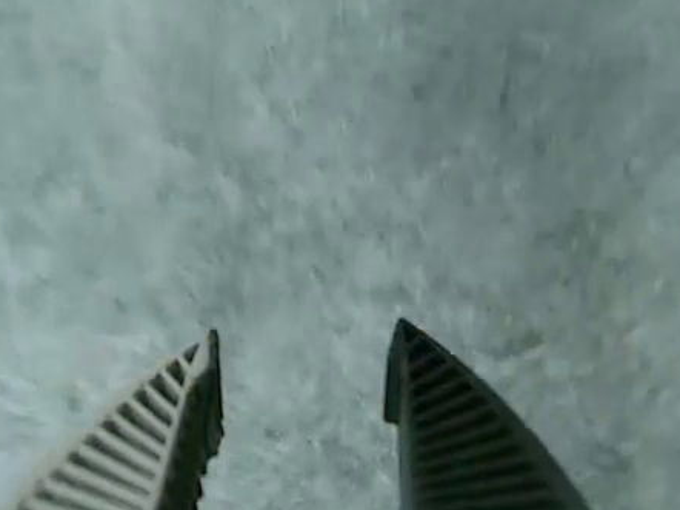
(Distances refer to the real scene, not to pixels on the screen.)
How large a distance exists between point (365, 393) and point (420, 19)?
131mm

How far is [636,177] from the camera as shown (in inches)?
9.61

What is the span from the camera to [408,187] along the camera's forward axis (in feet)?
0.796

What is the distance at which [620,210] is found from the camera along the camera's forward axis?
24.4cm

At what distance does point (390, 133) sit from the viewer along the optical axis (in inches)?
9.54

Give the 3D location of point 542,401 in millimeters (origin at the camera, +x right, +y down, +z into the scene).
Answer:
(70, 51, 246)

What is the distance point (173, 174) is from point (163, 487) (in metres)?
0.165

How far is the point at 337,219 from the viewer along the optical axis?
0.242 meters

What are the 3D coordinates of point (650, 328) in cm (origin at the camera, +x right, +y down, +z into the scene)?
(10.6, 2.5, 24.6)

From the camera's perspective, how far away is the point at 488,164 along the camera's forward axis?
0.243 metres

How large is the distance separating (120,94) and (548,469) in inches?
7.76

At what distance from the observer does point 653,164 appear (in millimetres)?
244

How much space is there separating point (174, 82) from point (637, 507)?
8.61 inches

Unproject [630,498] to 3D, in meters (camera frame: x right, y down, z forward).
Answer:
(0.101, 0.085, 0.248)

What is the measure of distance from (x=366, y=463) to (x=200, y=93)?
142 millimetres

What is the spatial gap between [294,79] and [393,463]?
138 millimetres

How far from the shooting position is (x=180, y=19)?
239mm

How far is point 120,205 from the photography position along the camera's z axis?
240mm
